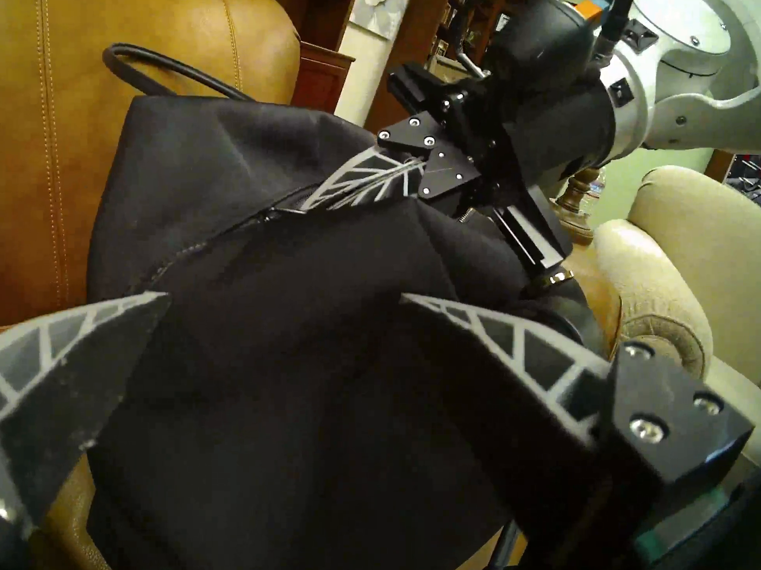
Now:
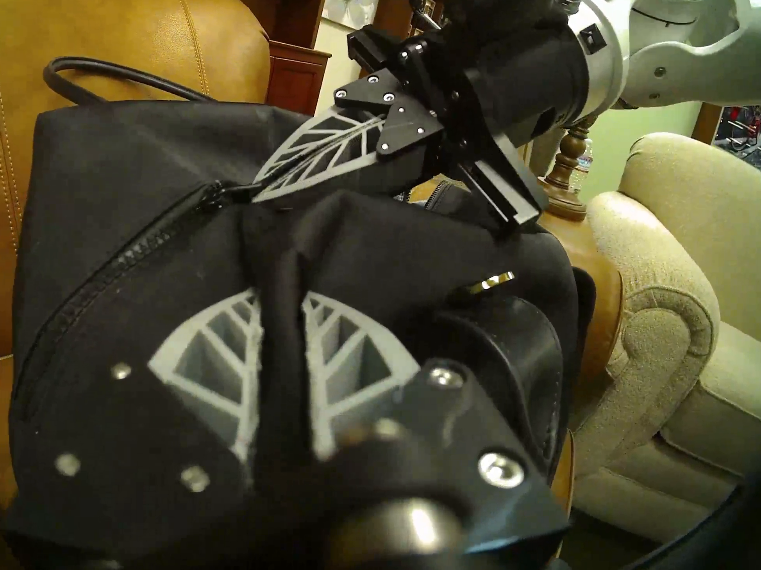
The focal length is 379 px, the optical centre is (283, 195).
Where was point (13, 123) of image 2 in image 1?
[62, 101]
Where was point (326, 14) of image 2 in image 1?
[353, 18]
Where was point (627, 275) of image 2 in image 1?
[627, 300]
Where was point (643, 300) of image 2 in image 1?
[640, 327]
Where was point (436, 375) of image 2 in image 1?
moved
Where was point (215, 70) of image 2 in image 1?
[249, 67]
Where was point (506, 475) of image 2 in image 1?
on the gripper
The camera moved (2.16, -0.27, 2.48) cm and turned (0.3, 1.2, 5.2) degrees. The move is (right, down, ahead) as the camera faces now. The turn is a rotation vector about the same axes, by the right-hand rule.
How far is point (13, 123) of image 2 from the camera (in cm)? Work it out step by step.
In image 1: (62, 101)
Lens distortion: too large to triangulate
Depth by eye ≈ 36.4 cm
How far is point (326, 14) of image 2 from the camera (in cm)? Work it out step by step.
In image 1: (353, 18)
Lens distortion: small
With the camera's turn undone = (353, 18) rotated by (-0.3, -1.2, -5.2) degrees = (329, 16)
Disparity in x = 329 − 326 = 3 px, too small to triangulate
Depth by eye ≈ 257.0 cm
